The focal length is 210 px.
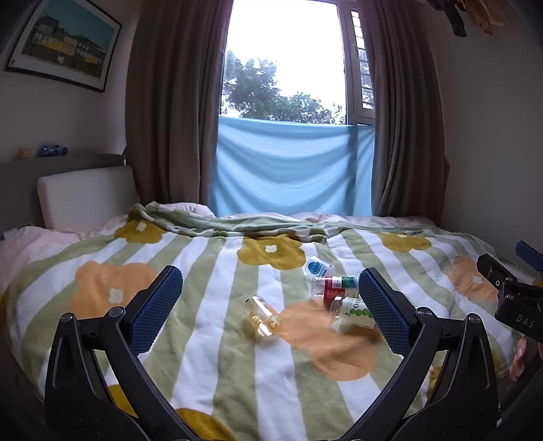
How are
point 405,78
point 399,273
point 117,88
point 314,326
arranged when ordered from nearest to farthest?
1. point 314,326
2. point 399,273
3. point 117,88
4. point 405,78

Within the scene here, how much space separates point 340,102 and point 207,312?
4.698ft

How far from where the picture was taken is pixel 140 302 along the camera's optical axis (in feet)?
0.233

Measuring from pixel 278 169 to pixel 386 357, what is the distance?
1.157 meters

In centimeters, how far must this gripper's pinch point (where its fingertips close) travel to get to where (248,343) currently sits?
32.5

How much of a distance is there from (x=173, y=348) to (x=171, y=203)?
0.928 metres

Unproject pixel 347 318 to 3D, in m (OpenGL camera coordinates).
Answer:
(0.164, -0.236, -0.385)

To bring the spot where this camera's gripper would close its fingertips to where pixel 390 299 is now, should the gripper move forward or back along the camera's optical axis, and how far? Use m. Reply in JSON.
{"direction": "back", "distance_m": 0.053}

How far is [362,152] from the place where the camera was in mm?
1296

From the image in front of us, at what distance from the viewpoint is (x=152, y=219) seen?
790 millimetres

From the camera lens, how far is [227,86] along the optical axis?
1.191 meters

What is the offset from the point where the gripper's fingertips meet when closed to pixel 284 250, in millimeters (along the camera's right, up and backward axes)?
(48, -115, -617)

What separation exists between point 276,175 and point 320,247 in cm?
66.3

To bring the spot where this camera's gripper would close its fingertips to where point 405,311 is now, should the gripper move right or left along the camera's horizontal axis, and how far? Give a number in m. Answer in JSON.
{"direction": "right", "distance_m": 0.056}

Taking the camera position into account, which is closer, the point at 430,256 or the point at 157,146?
the point at 430,256

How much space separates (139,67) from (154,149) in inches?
23.56

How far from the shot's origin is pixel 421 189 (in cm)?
117.2

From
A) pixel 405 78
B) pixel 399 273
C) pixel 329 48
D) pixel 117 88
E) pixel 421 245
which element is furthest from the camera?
pixel 329 48

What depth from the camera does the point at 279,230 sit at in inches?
33.47

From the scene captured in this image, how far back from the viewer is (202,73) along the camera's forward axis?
0.962m

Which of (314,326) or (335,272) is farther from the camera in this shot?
(335,272)

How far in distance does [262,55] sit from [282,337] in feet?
5.012

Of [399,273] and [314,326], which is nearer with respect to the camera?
[314,326]

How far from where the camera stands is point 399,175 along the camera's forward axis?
1124 millimetres

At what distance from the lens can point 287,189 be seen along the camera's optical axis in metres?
1.320

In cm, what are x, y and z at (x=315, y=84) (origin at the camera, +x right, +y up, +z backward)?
(29.6, 84.7, -122.7)

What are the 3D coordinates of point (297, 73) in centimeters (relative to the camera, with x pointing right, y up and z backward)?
(17.7, 92.2, -120.0)
